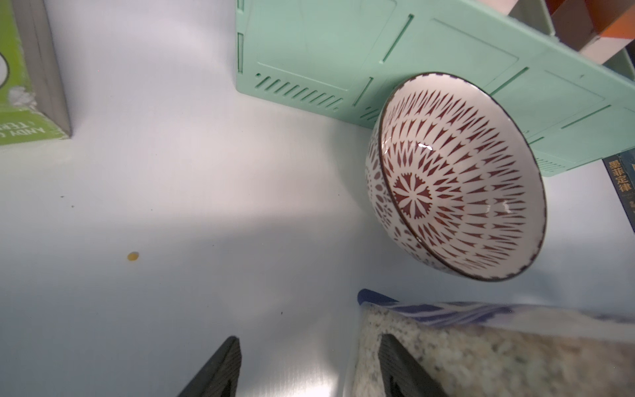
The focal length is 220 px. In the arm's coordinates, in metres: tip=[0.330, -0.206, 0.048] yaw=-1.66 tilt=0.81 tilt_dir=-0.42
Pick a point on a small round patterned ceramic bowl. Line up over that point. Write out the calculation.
Small round patterned ceramic bowl: at (455, 181)
Going straight down, the gripper lands at: (290, 324)
Error right in the picture ≈ 0.117 m
Error up in the picture ≈ 0.088 m
Picture right, in the arm's axes = (cos(yaw), sin(yaw)) = (cos(-1.66), sin(-1.66)) = (-0.089, -0.996)
Picture up, in the arm's axes = (-sin(yaw), cos(yaw)) = (0.996, -0.089)
Move = error right · picture right + error up · picture up = 0.117 · (-0.089, -0.996) + 0.088 · (0.996, -0.089) = (0.077, -0.124) m
New position = tip + move = (0.330, -0.206) + (0.077, -0.124) = (0.407, -0.330) m
Length of the move = √(0.077² + (-0.124)²) = 0.146 m
Lined up before moving (within 0.02 m)? 0.146 ≥ 0.02, so no
